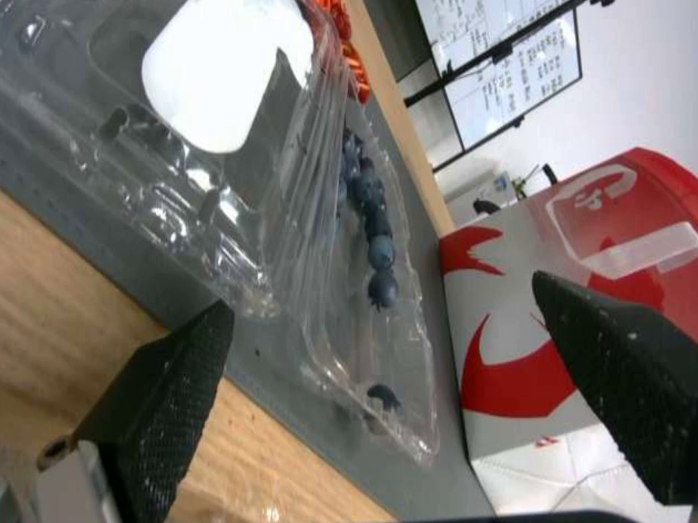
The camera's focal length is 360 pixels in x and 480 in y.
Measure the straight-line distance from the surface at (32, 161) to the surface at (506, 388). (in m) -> 0.409 m
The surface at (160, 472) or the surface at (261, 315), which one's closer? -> The surface at (160, 472)
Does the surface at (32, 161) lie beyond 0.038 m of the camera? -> Yes
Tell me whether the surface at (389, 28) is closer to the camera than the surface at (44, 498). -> No
